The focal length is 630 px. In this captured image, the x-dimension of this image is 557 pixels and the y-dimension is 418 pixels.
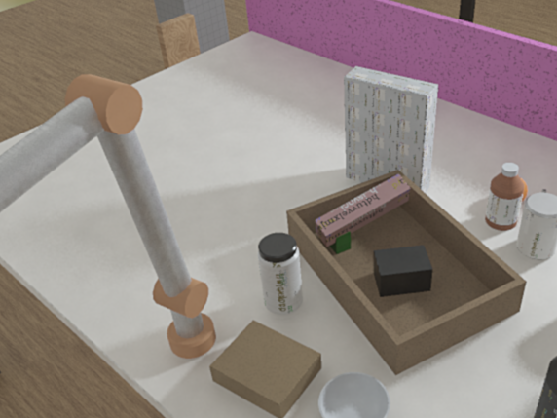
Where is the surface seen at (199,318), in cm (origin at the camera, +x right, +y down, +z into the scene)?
(-12.8, 17.7, 103.8)

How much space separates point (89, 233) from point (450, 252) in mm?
734

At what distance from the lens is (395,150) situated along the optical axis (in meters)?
1.290

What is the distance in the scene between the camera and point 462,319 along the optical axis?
991mm

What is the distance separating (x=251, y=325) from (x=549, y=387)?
47.0cm

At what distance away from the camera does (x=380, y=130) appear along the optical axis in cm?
128.2

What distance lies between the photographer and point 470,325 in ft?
3.331

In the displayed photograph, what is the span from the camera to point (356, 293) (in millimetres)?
1035

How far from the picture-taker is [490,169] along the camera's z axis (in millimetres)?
1396

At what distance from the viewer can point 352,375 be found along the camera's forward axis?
3.188 feet

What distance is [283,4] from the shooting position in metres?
1.915

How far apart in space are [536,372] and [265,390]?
427mm

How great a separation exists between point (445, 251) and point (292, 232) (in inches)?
11.75

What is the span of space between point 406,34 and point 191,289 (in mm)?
993

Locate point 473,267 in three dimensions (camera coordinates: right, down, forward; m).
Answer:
(0.358, 0.107, 1.132)

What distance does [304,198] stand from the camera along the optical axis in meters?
1.369

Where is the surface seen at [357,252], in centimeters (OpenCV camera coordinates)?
(15.4, 8.5, 121.5)

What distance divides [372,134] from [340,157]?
0.188 meters
